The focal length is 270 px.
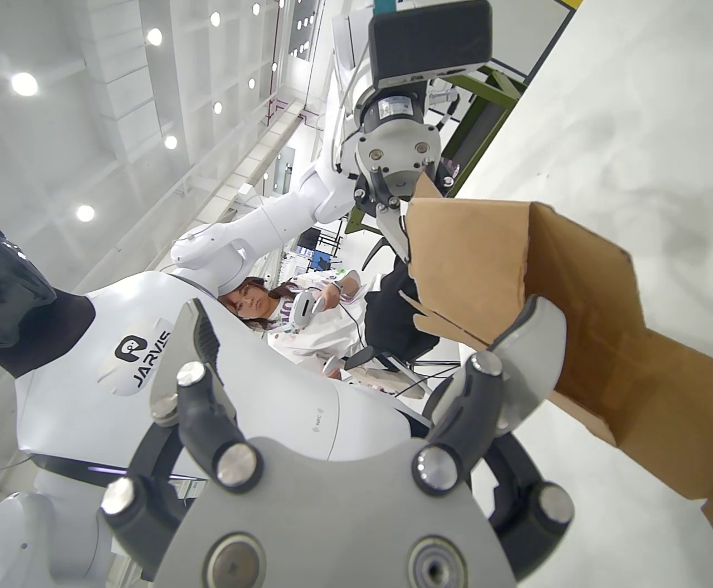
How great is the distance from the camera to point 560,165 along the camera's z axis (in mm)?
346

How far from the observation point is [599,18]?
0.311 metres

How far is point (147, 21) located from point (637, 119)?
5555mm

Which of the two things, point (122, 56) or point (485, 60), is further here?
point (122, 56)

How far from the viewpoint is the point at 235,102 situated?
16.973 ft

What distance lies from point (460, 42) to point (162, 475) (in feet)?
0.741

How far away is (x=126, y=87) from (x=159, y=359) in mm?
5148

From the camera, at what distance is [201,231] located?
0.507 metres

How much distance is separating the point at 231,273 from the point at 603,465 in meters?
0.592

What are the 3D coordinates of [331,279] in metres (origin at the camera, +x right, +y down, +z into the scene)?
(-0.108, 0.013, 1.131)

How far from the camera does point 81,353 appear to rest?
294 millimetres

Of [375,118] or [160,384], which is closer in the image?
[160,384]

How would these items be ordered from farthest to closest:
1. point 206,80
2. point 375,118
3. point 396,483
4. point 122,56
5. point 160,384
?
point 206,80 → point 122,56 → point 375,118 → point 160,384 → point 396,483

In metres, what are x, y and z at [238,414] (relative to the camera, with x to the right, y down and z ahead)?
(-0.173, 0.203, 0.378)

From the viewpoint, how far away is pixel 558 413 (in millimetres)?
262

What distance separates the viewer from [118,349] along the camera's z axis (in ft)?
0.994

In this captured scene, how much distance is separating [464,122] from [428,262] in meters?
0.992

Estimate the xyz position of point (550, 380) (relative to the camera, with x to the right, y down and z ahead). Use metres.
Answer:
(0.057, 0.031, 0.076)

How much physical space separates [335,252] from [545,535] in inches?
219.45

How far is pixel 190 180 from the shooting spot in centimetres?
483.5

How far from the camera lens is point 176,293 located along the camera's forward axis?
391mm

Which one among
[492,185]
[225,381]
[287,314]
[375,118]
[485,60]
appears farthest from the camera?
[287,314]

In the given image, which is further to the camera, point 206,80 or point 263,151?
point 263,151
